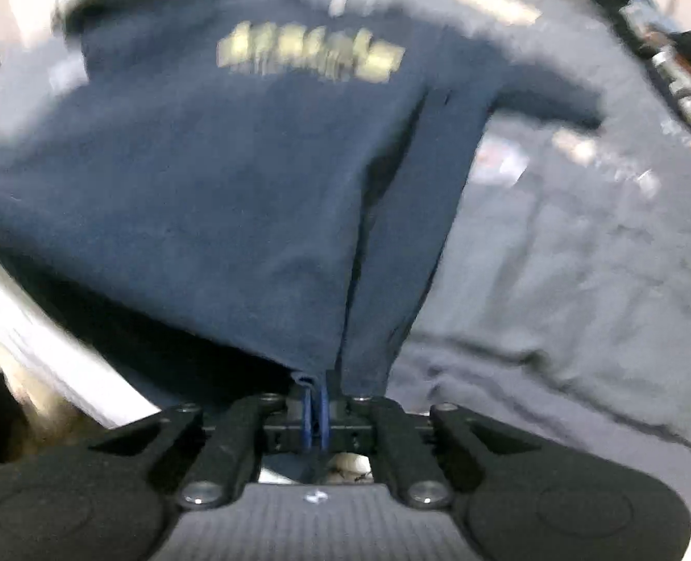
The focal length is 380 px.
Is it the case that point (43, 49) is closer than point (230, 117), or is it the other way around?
point (230, 117)

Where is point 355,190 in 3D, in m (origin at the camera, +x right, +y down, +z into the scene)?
(0.007, -0.060, 0.251)

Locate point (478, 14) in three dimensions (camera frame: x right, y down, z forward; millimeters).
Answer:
(273, -521, 590)

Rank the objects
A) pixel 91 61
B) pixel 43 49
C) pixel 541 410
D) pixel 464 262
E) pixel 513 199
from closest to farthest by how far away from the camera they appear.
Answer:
pixel 541 410 < pixel 464 262 < pixel 513 199 < pixel 91 61 < pixel 43 49

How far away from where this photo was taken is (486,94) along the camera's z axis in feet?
1.172

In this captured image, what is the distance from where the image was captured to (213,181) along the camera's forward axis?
8.86 inches

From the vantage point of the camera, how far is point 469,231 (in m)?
0.259

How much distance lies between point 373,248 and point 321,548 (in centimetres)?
20.4

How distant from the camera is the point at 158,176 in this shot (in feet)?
0.733

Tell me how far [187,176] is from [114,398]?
145 millimetres

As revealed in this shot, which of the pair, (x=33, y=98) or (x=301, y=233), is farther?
(x=33, y=98)

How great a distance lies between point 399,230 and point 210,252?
4.78 inches

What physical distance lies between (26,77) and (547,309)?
29.68 inches

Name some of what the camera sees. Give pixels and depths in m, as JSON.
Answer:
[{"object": "navy sweatshirt", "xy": [216, 190], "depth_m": 0.220}]

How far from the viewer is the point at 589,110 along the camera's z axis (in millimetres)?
368

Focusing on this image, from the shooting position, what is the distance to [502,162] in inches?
12.07

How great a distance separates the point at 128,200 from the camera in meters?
0.211

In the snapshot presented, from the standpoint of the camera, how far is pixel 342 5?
0.523 m
